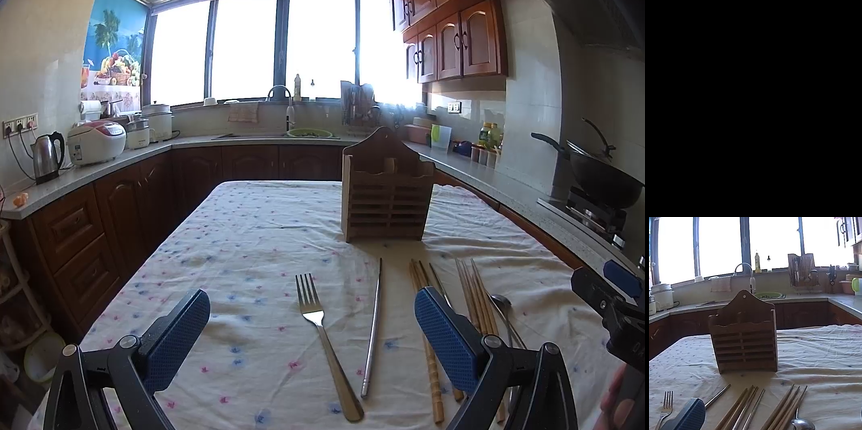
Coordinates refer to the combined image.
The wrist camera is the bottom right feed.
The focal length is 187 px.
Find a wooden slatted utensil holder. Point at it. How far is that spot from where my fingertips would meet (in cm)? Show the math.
Where the fingertips would meet: pixel (784, 396), depth ≈ 12.9 cm
Wooden slatted utensil holder: pixel (746, 340), depth ≈ 39.8 cm
Ahead = object depth − fingertip depth = 39.8 − 12.9 = 26.9 cm
Right of the fingertips ≈ -8.0 cm
Down from the fingertips ≈ -4.6 cm
Distance = √(ahead² + right² + down²) = √(26.9² + (-8.0)² + (-4.6)²) = 28.4 cm
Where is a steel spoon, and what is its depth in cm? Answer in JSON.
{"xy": [800, 425], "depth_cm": 24.1}
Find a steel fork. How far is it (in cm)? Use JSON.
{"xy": [665, 407], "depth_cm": 28.9}
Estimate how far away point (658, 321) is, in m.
1.325
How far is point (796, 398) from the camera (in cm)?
31.6
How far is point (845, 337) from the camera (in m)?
0.611
